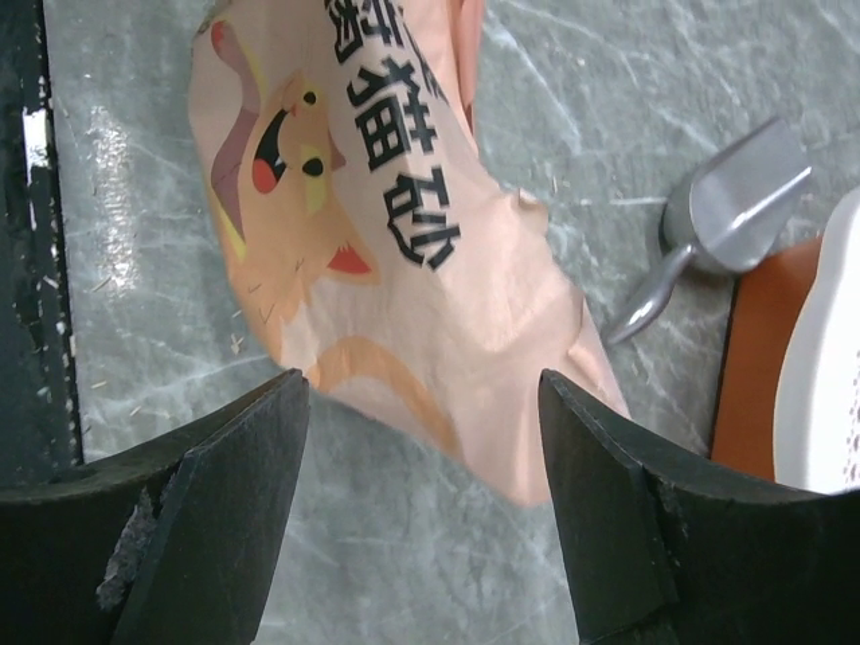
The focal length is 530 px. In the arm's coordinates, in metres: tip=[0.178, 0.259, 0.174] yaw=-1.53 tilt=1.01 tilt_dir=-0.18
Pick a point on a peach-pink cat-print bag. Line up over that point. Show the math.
Peach-pink cat-print bag: at (393, 276)
Going straight down, the gripper lands at: (398, 383)
Offset right in the picture ~ -0.006 m
Offset up in the picture ~ 0.033 m
Picture right, in the arm's axes = (cos(yaw), sin(yaw)) = (cos(-1.53), sin(-1.53)) = (0.041, -0.999)
Picture up, in the arm's axes = (-sin(yaw), cos(yaw)) = (0.999, 0.041)
Move = offset right * picture right + offset up * picture up = -0.006 * (0.041, -0.999) + 0.033 * (0.999, 0.041) = (0.033, 0.007) m
Target = tip + move = (0.178, 0.259) + (0.033, 0.007) = (0.211, 0.266) m
Distance to move = sqrt(0.033**2 + 0.007**2) = 0.034 m
Lined up already (within 0.02 m)? 0.034 >= 0.02, so no
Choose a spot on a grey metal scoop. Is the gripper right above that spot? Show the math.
Grey metal scoop: at (727, 214)
Going straight down, the gripper lands at: (398, 383)
Offset right in the picture ~ 0.284 m
Offset up in the picture ~ 0.121 m
Picture right, in the arm's axes = (cos(yaw), sin(yaw)) = (cos(-1.53), sin(-1.53)) = (0.041, -0.999)
Picture up, in the arm's axes = (-sin(yaw), cos(yaw)) = (0.999, 0.041)
Move = offset right * picture right + offset up * picture up = 0.284 * (0.041, -0.999) + 0.121 * (0.999, 0.041) = (0.133, -0.279) m
Target = tip + move = (0.178, 0.259) + (0.133, -0.279) = (0.311, -0.020) m
Distance to move = sqrt(0.133**2 + (-0.279)**2) = 0.309 m
Lined up (within 0.02 m)? 0.309 >= 0.02, so no
